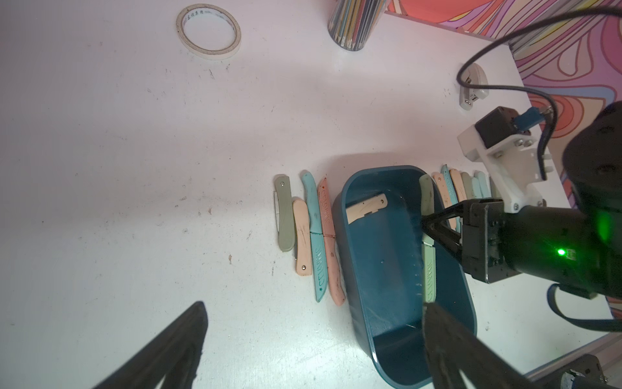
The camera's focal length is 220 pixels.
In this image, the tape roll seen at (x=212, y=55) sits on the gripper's left.
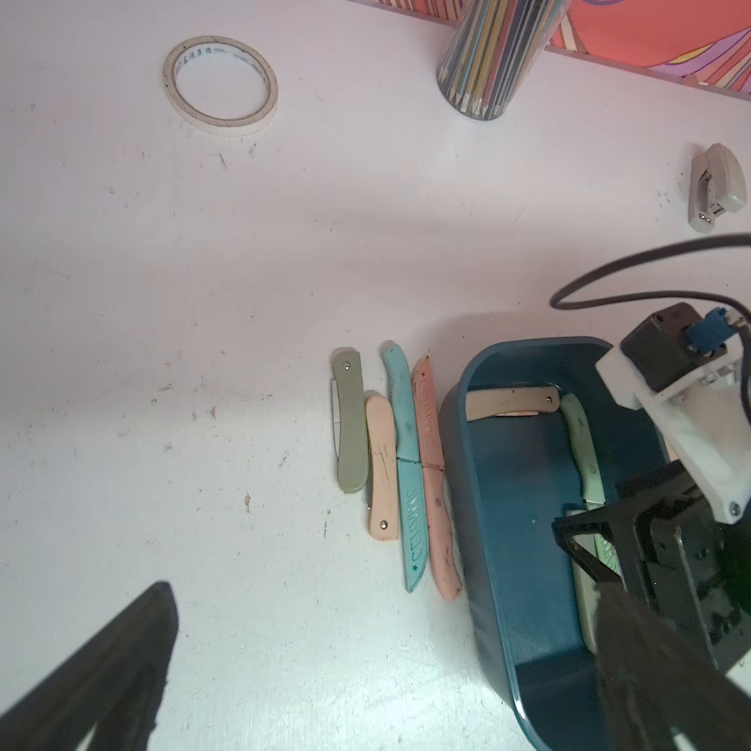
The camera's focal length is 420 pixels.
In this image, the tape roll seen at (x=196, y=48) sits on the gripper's left.
